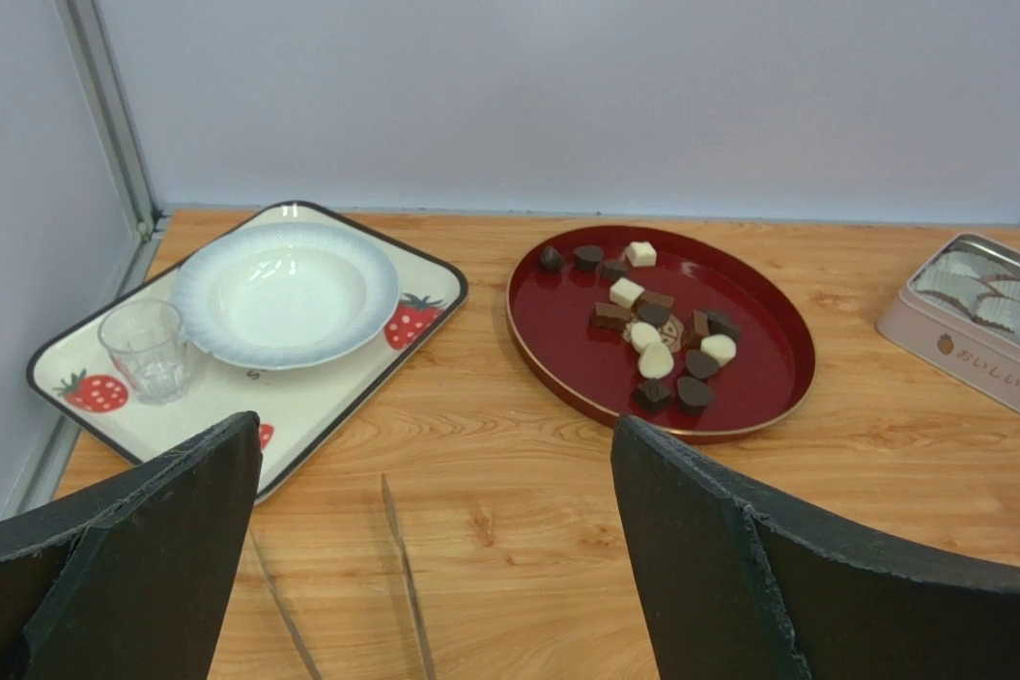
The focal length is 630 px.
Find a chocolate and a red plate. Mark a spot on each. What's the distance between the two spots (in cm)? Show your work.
Chocolate: pixel (694, 389), depth ≈ 55.6 cm
Red plate: pixel (578, 355), depth ≈ 60.2 cm
Offset in the image plane ≈ 9.8 cm
Depth offset = 60.2 − 55.6 = 4.6 cm
Straight-line distance = √(offset in the image plane² + depth offset²) = √(9.8² + 4.6²) = 10.8 cm
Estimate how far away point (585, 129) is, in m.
0.725
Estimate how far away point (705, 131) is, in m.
0.733
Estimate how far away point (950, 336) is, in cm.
60.6
